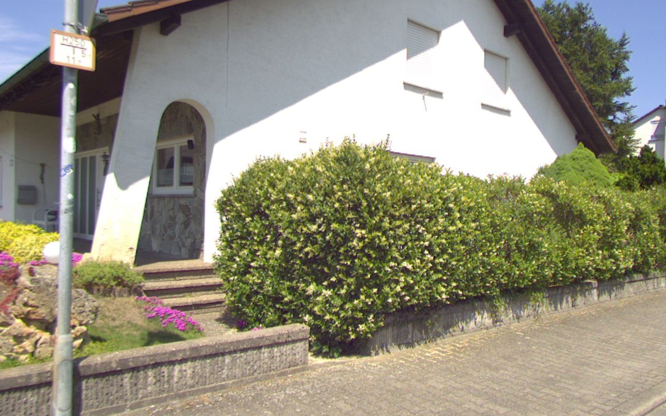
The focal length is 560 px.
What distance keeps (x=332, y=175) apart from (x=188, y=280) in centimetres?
356

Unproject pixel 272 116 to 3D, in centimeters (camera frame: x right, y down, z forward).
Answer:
(-102, -149, 943)

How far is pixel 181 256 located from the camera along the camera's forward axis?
9661 millimetres

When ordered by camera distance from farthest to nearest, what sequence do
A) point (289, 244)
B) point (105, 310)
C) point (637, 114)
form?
point (637, 114)
point (105, 310)
point (289, 244)

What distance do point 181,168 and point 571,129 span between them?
38.9 ft

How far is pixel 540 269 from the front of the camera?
7.38 metres

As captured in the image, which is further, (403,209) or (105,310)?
(105,310)

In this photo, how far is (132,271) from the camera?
286 inches

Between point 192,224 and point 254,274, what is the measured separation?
338cm

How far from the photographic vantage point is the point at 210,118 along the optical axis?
8.79 m

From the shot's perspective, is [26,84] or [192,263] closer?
[192,263]

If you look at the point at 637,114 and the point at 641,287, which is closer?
the point at 641,287

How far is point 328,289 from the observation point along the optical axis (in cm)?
558

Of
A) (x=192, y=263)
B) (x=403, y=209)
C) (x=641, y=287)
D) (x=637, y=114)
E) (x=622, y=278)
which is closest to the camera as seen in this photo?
(x=403, y=209)

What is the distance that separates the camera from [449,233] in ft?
19.3

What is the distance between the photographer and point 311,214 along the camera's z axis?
5673mm

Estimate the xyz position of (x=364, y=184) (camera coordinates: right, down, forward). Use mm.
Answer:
(305, -218, 5380)

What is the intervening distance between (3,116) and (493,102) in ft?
42.2

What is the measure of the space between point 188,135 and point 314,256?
5.10 m

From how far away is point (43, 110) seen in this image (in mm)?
14035

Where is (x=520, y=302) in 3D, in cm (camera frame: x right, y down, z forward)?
(248, 120, 726)

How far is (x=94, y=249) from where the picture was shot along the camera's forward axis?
304 inches

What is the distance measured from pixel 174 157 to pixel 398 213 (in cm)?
622
